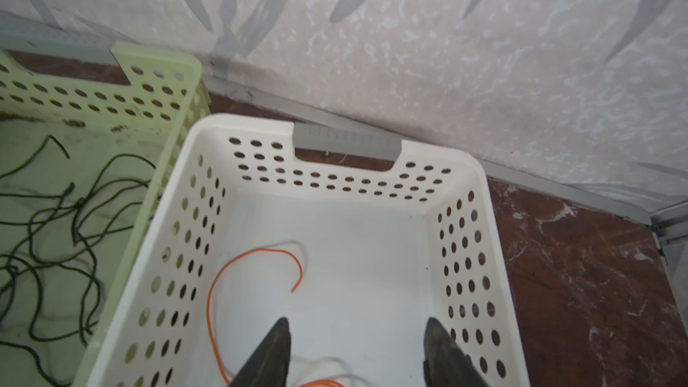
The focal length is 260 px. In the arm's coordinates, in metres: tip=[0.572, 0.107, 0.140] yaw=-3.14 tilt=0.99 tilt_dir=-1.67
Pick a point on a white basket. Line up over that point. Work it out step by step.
White basket: at (390, 264)
Spot straight below the gripper: (332, 334)
Gap right in the picture ≈ 0.049 m
Gap up in the picture ≈ 0.053 m
Picture right, in the arm's axes = (cos(yaw), sin(yaw)) = (cos(-3.14), sin(-3.14)) = (-1.000, -0.002)
Picture up, in the arm's axes = (-sin(yaw), cos(yaw)) = (0.002, -1.000)
Move = gap right × picture right + gap up × picture up = 0.049 × (-1.000, -0.002) + 0.053 × (0.002, -1.000) = (-0.049, -0.053) m
Target = tip + move = (0.572, 0.107) + (-0.049, -0.053) = (0.523, 0.054) m
Length of the move = √((-0.049)² + (-0.053)²) = 0.072 m
Lined up already (within 0.02 m)? 0.072 ≥ 0.02, so no
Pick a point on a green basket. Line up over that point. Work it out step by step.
Green basket: at (137, 118)
Spot straight below the gripper: (332, 334)
Gap right in the picture ≈ -0.191 m
Gap up in the picture ≈ 0.159 m
Picture right, in the arm's axes = (cos(yaw), sin(yaw)) = (cos(-3.14), sin(-3.14)) = (-1.000, -0.002)
Picture up, in the arm's axes = (-sin(yaw), cos(yaw)) = (0.002, -1.000)
Move = gap right × picture right + gap up × picture up = -0.191 × (-1.000, -0.002) + 0.159 × (0.002, -1.000) = (0.191, -0.159) m
Target = tip + move = (0.572, 0.107) + (0.191, -0.159) = (0.763, -0.052) m
Length of the move = √(0.191² + (-0.159)²) = 0.249 m
Lined up already (within 0.02 m)? 0.249 ≥ 0.02, so no
